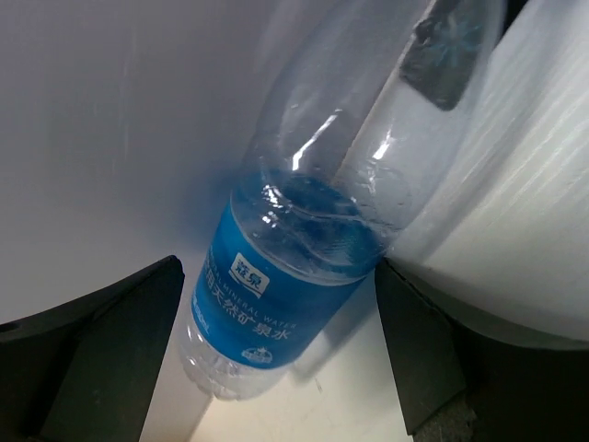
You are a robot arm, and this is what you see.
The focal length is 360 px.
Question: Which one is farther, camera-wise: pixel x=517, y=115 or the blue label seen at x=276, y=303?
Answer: The blue label seen at x=276, y=303.

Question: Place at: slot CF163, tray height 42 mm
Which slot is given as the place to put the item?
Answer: CF163

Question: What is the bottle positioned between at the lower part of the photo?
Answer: Two black gripper fingers

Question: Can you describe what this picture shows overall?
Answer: A clear plastic bottle with a blue label lies at a slant against pale, whitish-grey surfaces. Two dark gripper fingers reach in from the lower left and lower right, on either side of the bottle.

